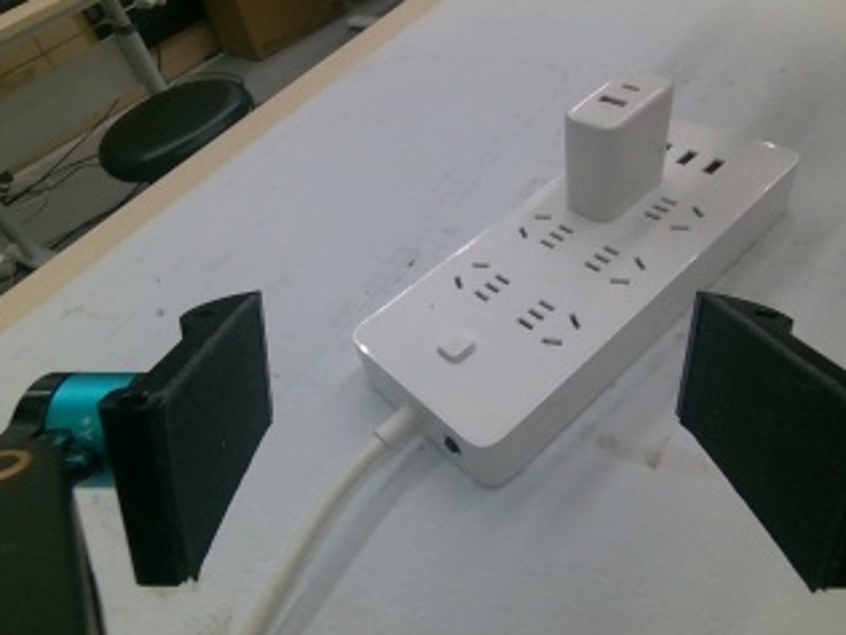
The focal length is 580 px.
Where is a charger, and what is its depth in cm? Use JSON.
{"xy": [617, 146], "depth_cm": 24.0}
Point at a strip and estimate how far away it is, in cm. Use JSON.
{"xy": [579, 288], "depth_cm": 24.3}
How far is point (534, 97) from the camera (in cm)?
41.7
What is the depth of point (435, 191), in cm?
36.2
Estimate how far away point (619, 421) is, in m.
0.23
